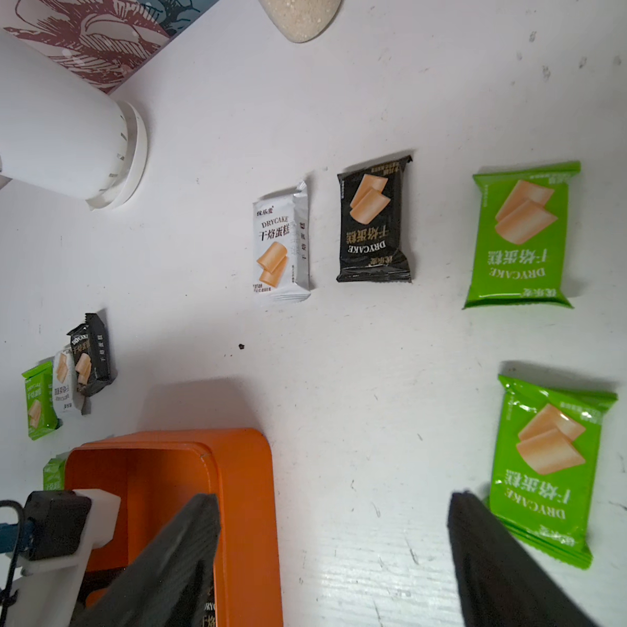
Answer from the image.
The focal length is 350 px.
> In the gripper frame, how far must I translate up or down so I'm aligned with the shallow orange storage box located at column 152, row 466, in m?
Down 0.187m.
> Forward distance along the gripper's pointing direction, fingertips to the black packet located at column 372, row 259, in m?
0.159m.
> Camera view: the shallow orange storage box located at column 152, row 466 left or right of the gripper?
Left.
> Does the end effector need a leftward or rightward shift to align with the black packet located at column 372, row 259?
Right.
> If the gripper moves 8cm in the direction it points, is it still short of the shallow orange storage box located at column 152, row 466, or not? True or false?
True.
